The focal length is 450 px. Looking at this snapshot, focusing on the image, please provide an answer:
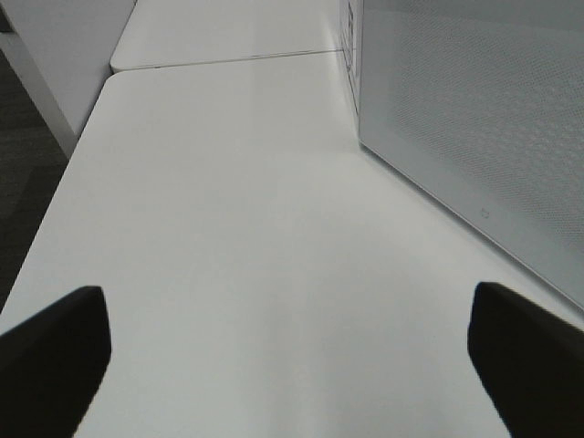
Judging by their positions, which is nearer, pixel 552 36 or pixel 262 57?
pixel 552 36

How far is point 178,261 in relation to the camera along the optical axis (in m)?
0.45

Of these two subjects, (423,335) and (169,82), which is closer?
(423,335)

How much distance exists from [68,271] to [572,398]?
17.97 inches

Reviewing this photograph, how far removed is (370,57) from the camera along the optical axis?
447 millimetres

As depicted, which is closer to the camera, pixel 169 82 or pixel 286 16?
pixel 169 82

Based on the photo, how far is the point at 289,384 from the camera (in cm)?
35.4

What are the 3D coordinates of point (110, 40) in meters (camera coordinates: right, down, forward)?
(-0.291, -0.257, 0.736)

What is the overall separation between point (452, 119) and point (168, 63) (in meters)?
0.48

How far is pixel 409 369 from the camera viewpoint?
0.35 meters

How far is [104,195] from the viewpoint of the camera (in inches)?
20.46

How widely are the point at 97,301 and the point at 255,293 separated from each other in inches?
12.04

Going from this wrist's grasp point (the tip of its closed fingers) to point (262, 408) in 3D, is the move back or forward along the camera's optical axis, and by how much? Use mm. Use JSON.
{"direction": "forward", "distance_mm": 222}

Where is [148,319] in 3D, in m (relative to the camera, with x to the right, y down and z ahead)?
(-0.127, 0.108, 0.404)

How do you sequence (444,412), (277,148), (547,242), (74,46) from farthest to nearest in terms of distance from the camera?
(74,46) > (277,148) > (547,242) > (444,412)

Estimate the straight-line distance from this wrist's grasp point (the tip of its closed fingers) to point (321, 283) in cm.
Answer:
29.7

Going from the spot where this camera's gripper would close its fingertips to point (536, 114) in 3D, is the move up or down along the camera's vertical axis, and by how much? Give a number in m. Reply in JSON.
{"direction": "up", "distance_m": 0.091}

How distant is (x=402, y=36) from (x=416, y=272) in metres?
0.21

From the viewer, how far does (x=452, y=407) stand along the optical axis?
0.33 metres

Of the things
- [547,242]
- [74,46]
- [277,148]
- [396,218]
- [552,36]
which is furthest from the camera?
[74,46]

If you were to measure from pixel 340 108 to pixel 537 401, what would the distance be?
52.3cm

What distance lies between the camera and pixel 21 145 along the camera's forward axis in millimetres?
1633

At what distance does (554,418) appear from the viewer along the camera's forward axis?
8.8 centimetres

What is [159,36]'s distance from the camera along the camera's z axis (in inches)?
30.38

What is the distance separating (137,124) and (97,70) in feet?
0.48

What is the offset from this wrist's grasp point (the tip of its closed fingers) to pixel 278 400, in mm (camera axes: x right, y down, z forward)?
(-9, 122, 226)

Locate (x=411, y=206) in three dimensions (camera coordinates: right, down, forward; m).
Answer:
(0.126, 0.008, 0.466)
